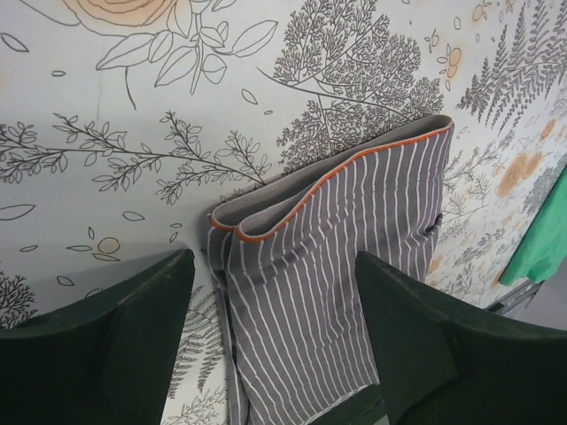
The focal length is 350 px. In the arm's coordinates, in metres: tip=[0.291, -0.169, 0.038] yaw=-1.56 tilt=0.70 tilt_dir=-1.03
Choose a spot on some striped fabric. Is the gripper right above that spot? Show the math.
Striped fabric: pixel (286, 241)
Spot straight below the gripper: (267, 253)
Gap right in the picture ≈ 0.012 m
Gap up in the picture ≈ 0.000 m
Picture right, in the arm's axes = (cos(yaw), sin(yaw)) = (cos(-1.56), sin(-1.56)) = (0.011, -1.000)
Picture up, in the arm's axes = (-sin(yaw), cos(yaw)) = (1.000, 0.011)
Move = gap right × picture right + gap up × picture up = 0.012 × (0.011, -1.000) + 0.000 × (1.000, 0.011) = (0.000, -0.012) m
New position = tip + move = (0.291, -0.169) + (0.000, -0.012) = (0.291, -0.181) m
Length of the move = √(0.000² + (-0.012)²) = 0.012 m
Lined up (within 0.02 m)? 0.012 < 0.02, so yes
